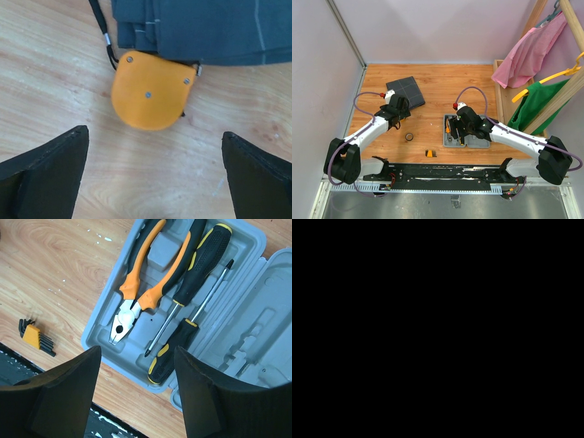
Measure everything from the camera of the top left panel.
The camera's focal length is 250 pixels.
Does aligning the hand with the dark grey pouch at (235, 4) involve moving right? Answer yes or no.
Yes.
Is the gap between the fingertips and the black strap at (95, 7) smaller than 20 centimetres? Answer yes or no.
Yes.
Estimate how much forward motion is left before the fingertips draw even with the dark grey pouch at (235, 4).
9.8 centimetres.
